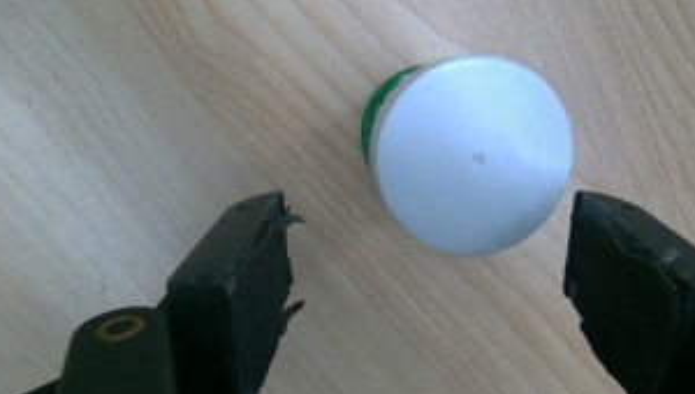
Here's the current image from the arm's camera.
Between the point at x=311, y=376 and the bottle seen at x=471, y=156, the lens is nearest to the bottle seen at x=471, y=156.
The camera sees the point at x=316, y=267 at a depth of 159 millimetres.
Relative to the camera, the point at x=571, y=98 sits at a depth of 150 millimetres.
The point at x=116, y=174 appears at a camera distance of 151 millimetres.
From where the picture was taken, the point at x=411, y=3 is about 143 millimetres away.
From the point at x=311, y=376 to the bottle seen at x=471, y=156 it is 103 millimetres.
